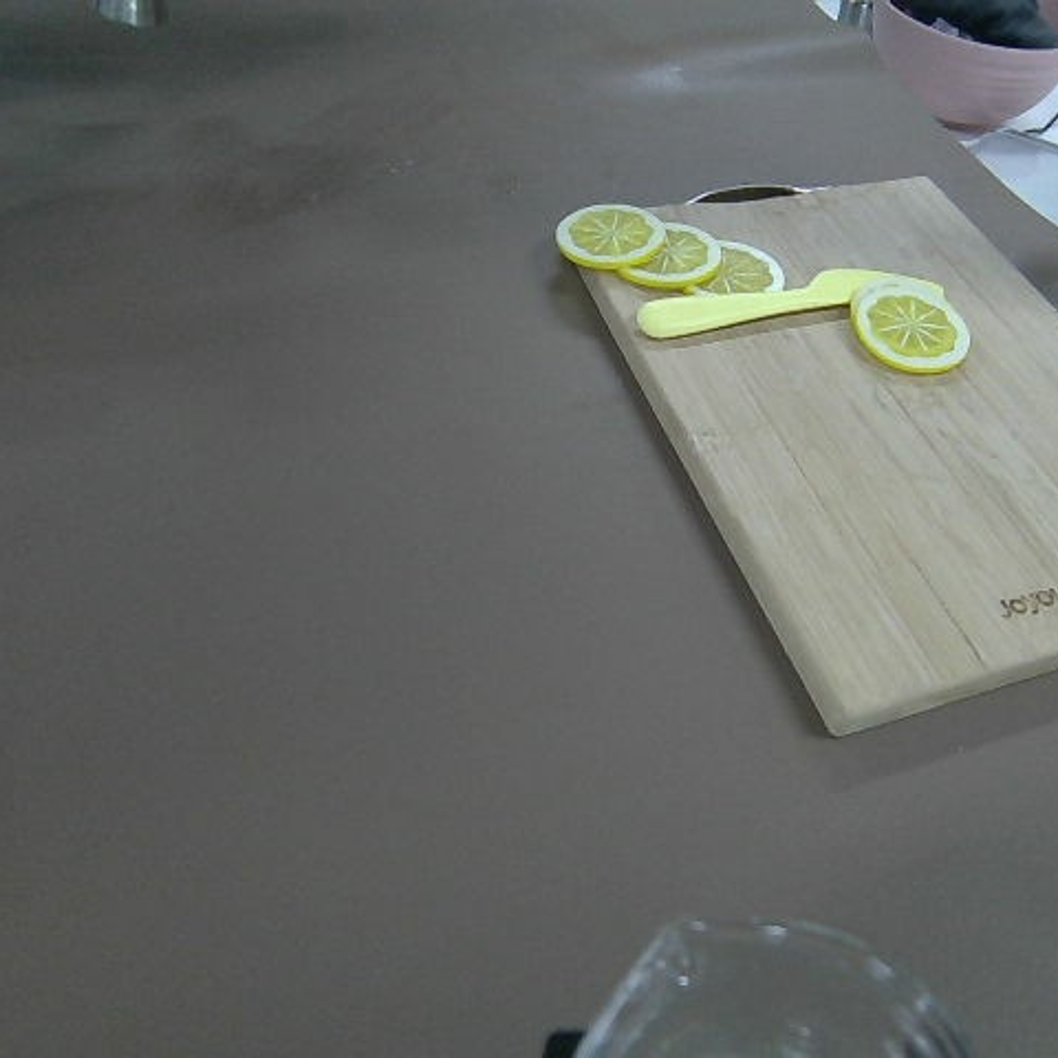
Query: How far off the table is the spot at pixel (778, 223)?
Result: 17 millimeters.
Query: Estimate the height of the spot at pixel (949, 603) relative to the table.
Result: 17 millimeters.
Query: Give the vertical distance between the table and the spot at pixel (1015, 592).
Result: 17 millimeters.
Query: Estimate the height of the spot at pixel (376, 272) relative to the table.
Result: 0 millimeters.
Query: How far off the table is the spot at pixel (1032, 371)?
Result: 18 millimeters.
